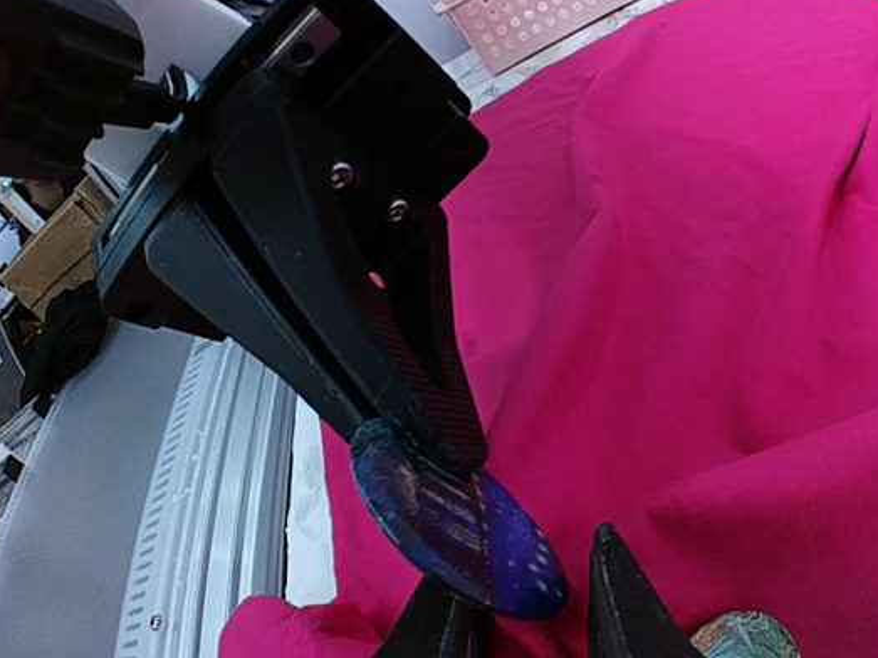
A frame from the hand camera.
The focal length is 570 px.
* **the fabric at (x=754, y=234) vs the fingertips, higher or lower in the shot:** Higher
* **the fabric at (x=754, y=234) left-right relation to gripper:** Right
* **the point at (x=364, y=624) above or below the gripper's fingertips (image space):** Below
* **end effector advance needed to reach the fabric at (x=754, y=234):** 13.8 centimetres
